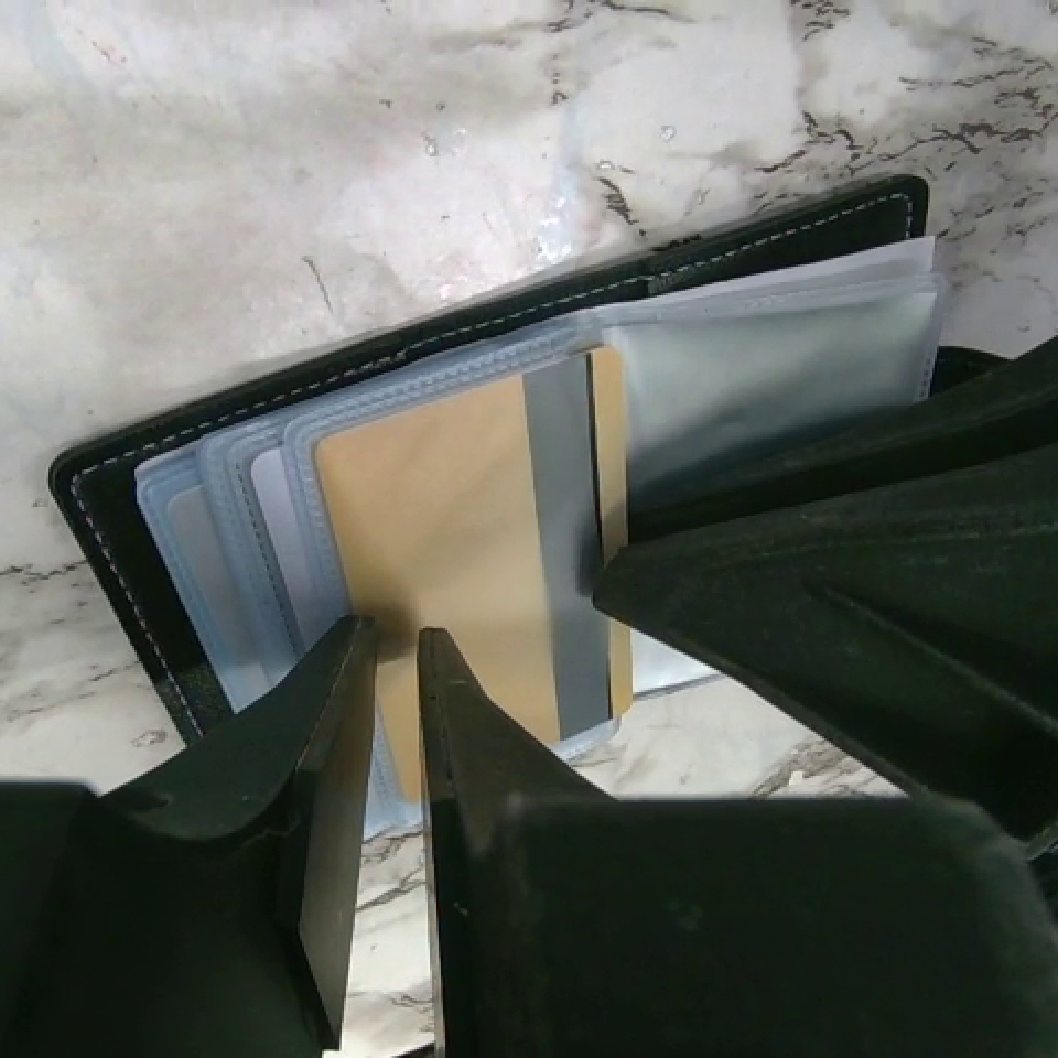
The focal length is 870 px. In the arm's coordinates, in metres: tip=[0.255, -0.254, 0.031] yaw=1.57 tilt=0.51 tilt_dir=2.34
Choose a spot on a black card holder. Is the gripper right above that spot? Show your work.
Black card holder: pixel (882, 210)
Where the gripper would land: (377, 630)
Offset right in the image ≈ 0.103 m
Offset up in the image ≈ 0.063 m
Image right, in the arm's axes = (cos(yaw), sin(yaw)) = (cos(1.57), sin(1.57)) = (0.001, 1.000)
Image up, in the arm's axes = (-sin(yaw), cos(yaw)) = (-1.000, 0.001)
Move = offset right × image right + offset up × image up = 0.103 × (0.001, 1.000) + 0.063 × (-1.000, 0.001) = (-0.063, 0.103) m
Target = tip + move = (0.255, -0.254) + (-0.063, 0.103) = (0.192, -0.151) m
Distance to move = √((-0.063)² + 0.103²) = 0.121 m
Lined up (within 0.02 m)? 0.121 ≥ 0.02, so no
